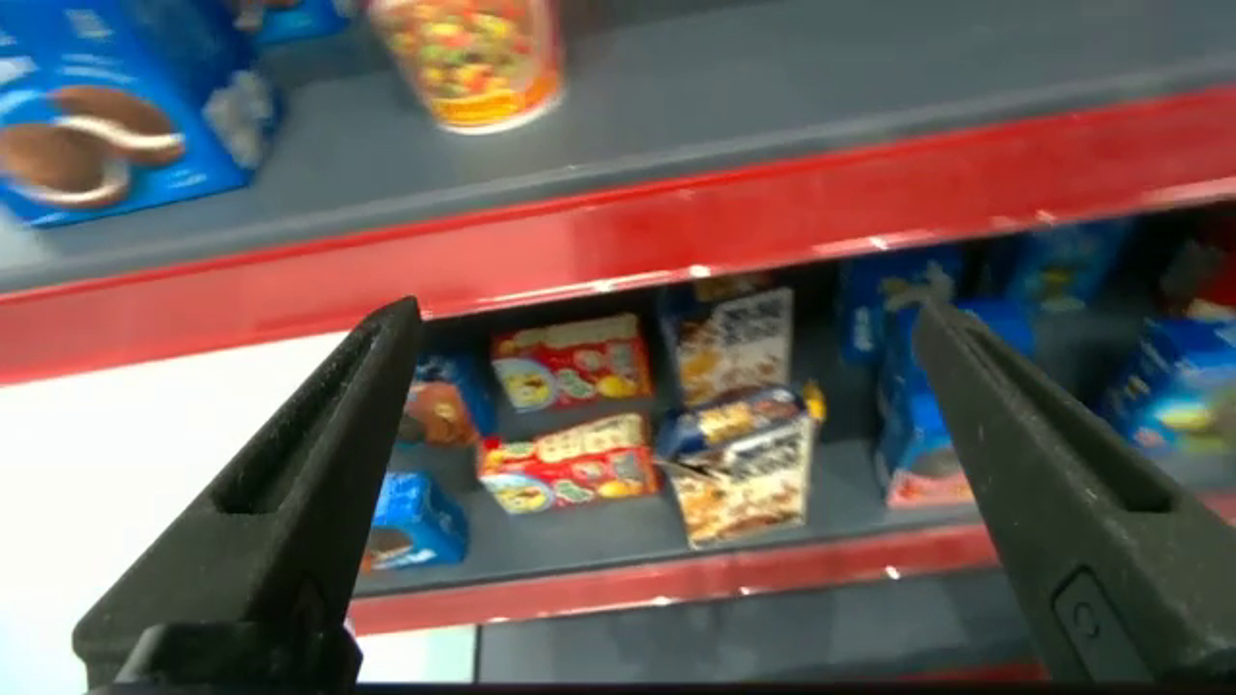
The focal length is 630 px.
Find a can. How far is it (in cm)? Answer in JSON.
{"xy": [474, 47], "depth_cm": 23.9}
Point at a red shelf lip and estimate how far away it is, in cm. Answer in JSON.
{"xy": [1140, 155], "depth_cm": 22.7}
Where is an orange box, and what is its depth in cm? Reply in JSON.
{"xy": [586, 464], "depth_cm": 52.9}
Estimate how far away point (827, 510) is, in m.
0.54
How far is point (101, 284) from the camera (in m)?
0.25
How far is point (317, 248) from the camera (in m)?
0.24
